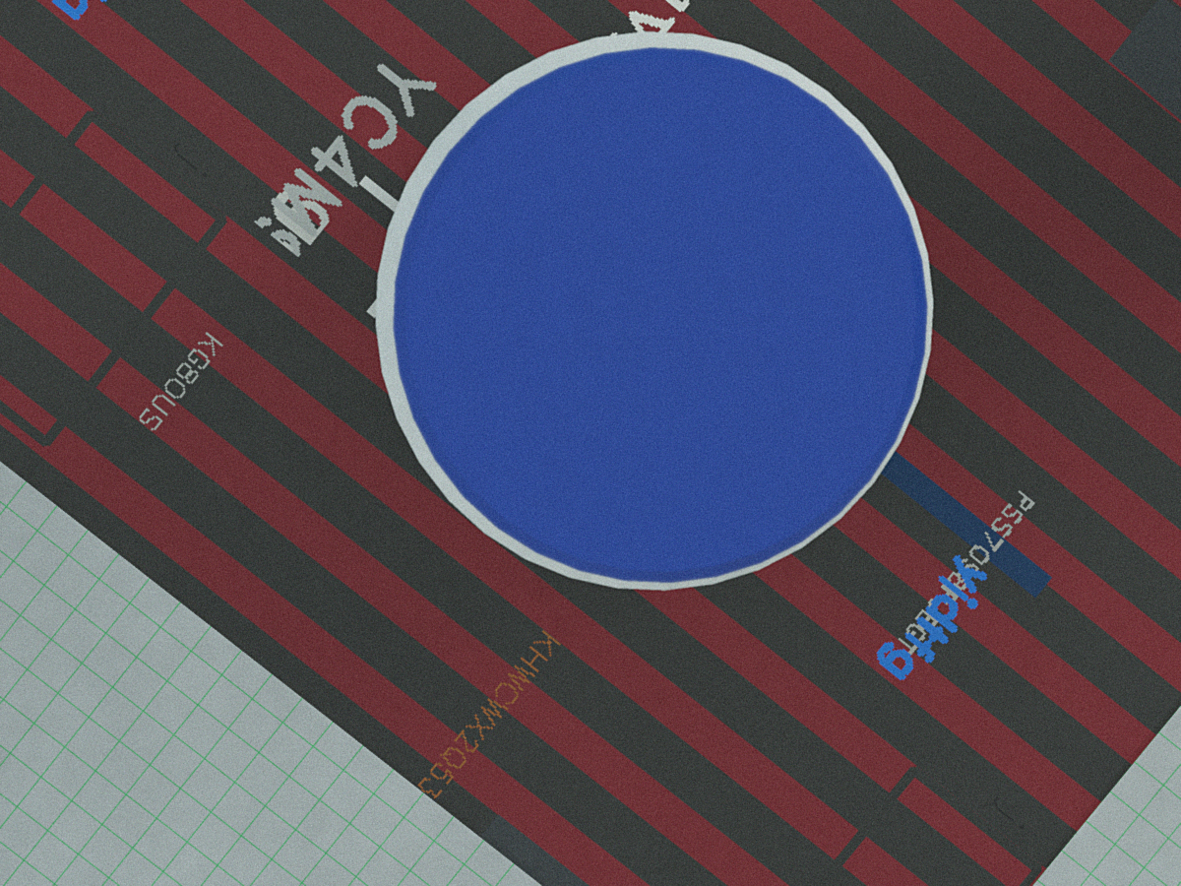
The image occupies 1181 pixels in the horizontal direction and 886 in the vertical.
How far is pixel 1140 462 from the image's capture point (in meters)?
0.56

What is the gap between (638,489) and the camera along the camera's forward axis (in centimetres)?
41.5

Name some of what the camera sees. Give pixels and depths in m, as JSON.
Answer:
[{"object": "jar", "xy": [653, 310], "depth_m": 0.413}]

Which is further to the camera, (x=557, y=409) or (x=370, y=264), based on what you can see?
(x=370, y=264)

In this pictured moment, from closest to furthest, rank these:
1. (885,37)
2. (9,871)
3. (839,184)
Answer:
(839,184) < (885,37) < (9,871)

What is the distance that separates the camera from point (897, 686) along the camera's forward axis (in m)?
0.56

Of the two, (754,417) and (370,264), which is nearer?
(754,417)

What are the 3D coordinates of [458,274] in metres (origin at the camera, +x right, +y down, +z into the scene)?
(-0.020, -0.025, 0.412)

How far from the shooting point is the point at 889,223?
413mm

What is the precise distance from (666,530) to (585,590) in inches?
5.54

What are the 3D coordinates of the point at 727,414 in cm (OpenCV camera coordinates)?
(2.1, -0.4, 41.4)

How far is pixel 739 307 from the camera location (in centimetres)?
41.3

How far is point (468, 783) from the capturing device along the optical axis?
0.56 meters

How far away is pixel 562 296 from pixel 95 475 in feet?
0.56

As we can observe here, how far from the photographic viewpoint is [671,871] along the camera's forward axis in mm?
560

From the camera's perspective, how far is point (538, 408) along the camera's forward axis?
1.357ft

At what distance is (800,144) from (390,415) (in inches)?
6.37

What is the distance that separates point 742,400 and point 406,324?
0.05 m
